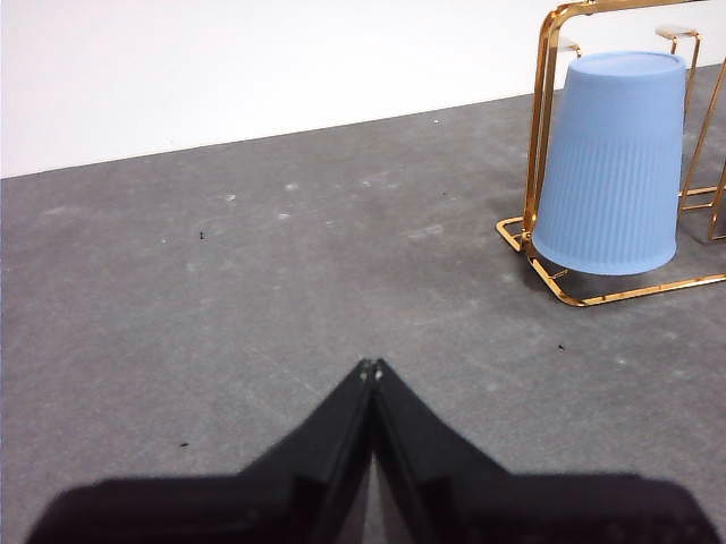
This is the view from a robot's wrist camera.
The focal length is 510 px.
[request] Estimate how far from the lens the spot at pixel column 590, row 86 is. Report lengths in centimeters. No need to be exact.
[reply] 26 cm.
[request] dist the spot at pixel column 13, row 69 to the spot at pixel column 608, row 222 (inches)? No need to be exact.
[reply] 26 in.
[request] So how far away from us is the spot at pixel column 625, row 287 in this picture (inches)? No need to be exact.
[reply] 14 in.
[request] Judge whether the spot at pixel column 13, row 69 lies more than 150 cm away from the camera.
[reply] No.
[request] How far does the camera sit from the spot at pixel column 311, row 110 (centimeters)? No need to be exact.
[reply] 71 cm.
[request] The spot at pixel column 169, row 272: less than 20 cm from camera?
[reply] No.
